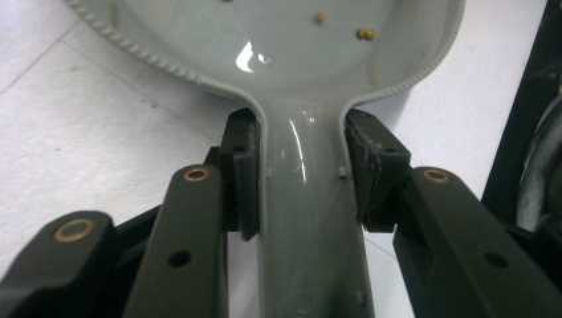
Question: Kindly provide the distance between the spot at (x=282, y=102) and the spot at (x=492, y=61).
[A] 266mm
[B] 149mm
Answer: [B]

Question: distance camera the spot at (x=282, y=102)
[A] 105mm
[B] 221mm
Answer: [A]

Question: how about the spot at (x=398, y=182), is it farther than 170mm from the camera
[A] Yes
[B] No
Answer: [B]

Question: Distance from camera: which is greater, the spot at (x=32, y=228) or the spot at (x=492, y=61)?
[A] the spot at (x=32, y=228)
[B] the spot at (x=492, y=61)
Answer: [B]

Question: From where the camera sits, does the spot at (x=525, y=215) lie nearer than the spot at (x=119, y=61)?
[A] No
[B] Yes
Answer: [A]

